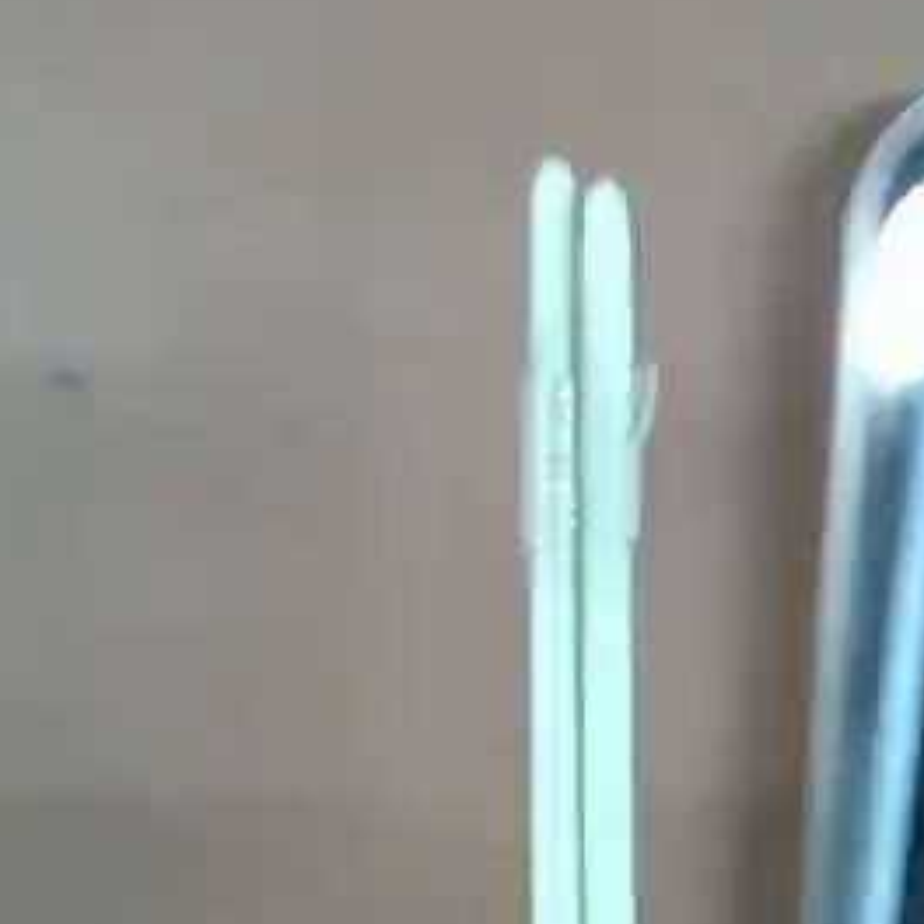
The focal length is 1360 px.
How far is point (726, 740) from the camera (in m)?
0.269
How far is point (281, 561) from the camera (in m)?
0.256
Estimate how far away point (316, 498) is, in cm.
25.4
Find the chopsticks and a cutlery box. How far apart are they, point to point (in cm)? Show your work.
Chopsticks: at (582, 582), depth ≈ 14.8 cm
Cutlery box: at (862, 656), depth ≈ 26.2 cm
Difference in the image plane ≈ 4.8 cm
Depth difference = 26.2 - 14.8 = 11.4 cm
Straight-line distance = √(difference in the image plane² + depth difference²) = √(4.8² + 11.4²) = 12.4 cm
